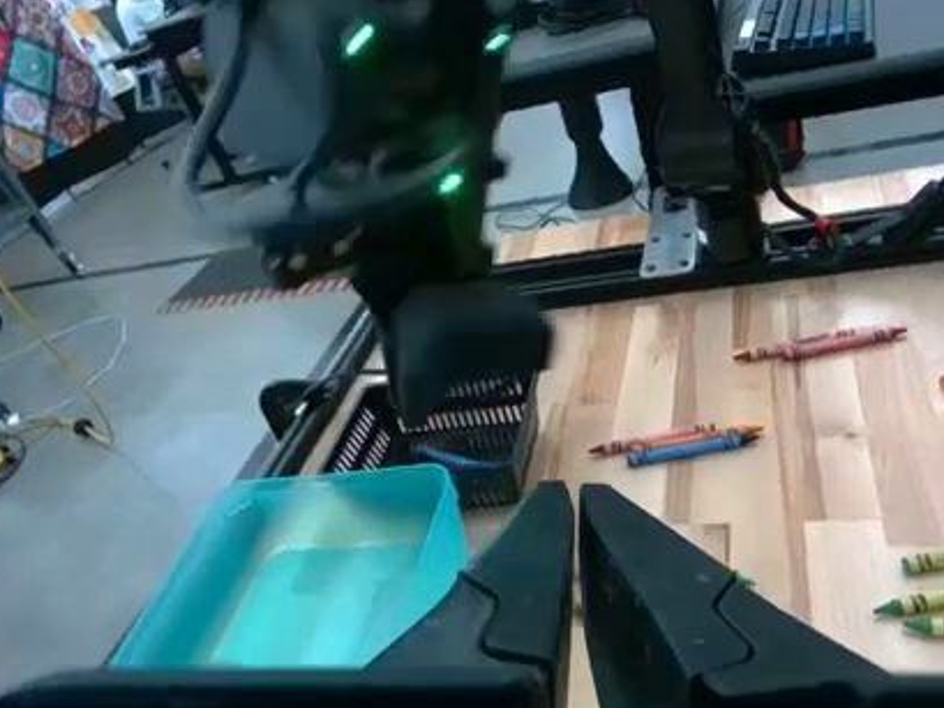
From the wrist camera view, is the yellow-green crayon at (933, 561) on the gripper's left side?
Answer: nope
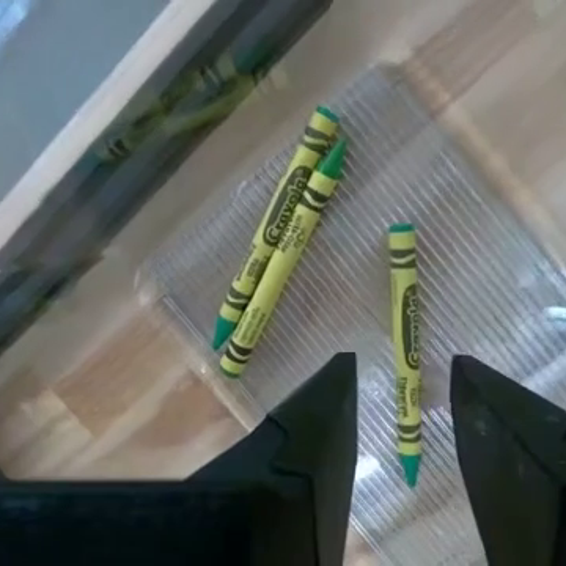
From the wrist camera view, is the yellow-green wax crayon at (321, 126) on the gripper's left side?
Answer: yep
